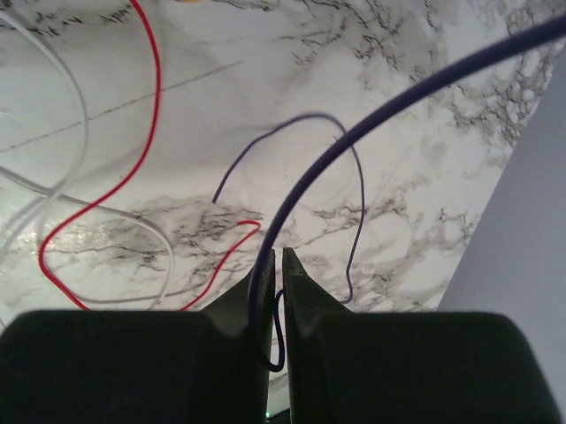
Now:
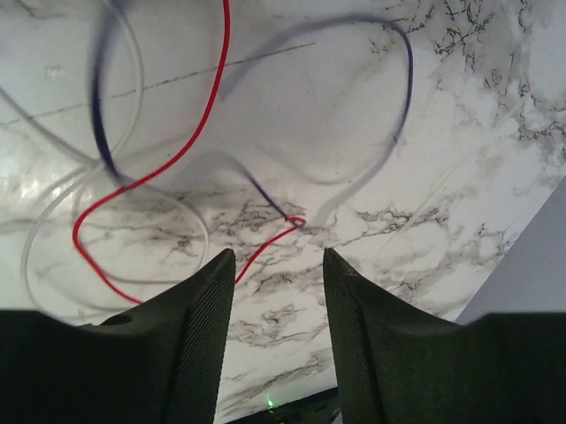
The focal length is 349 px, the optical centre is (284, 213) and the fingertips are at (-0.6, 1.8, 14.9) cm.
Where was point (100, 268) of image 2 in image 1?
[71, 292]
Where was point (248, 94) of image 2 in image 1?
[188, 113]
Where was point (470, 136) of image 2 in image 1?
[409, 128]
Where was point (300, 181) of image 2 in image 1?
[252, 188]
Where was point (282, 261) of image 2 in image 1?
[249, 266]
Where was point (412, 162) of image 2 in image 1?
[357, 158]
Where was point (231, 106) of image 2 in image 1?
[173, 126]
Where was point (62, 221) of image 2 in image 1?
[26, 249]
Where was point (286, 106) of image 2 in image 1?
[225, 121]
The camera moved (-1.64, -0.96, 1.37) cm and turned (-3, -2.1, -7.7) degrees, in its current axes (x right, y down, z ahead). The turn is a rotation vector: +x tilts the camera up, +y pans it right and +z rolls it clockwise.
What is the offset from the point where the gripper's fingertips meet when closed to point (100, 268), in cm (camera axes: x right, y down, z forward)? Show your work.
Same point in image 1: (71, 292)
Lens distortion: small
Without the rotation = (71, 292) rotated by (3, 2.1, 7.7) degrees = (83, 244)
Parallax in y = 244 − 268 = -24 px
Pixels from centre = 244 − 213 = 31 px
Depth = (focal length × move down − pixels from centre × move ahead) ÷ parallax = (349 × (-0.96) − 31 × 1.37) ÷ (-24) = (-335.04 − 42.47) ÷ (-24) = -377.51 ÷ (-24) = 15.7 cm
Right of the camera = (x − centre x) × depth ÷ focal length = (100 − 284) × 15.7 ÷ 349 = -8.3 cm
Down from the camera = (y − centre y) × depth ÷ focal length = (268 − 213) × 15.7 ÷ 349 = 2.5 cm
From the fingertips = (right, down, depth) − fingertips = (-8.3, 2.5, 15.7) − (-0.6, 1.8, 14.9) = (-7.7, 0.7, 0.8) cm
Between the fingers? no
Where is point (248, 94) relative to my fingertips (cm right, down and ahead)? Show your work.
Same point in image 1: (188, 113)
Lens distortion: small
Without the rotation = (188, 113) rotated by (3, 2.1, 7.7) degrees = (216, 83)
Parallax in x = 216 − 248 = -32 px
Pixels from centre = 216 − 284 = -68 px
Depth = (focal length × move right − pixels from centre × move ahead) ÷ parallax = (349 × (-1.64) − (-68) × 1.37) ÷ (-32) = (-572.36 − (-93.16)) ÷ (-32) = -479.2 ÷ (-32) = 15.0 cm
Right of the camera = (x − centre x) × depth ÷ focal length = (248 − 284) × 15.0 ÷ 349 = -1.5 cm
Down from the camera = (y − centre y) × depth ÷ focal length = (94 − 213) × 15.0 ÷ 349 = -5.1 cm
From the fingertips = (right, down, depth) − fingertips = (-1.5, -5.1, 15.0) − (-0.6, 1.8, 14.9) = (-0.9, -6.9, 0.1) cm
Between the fingers? no
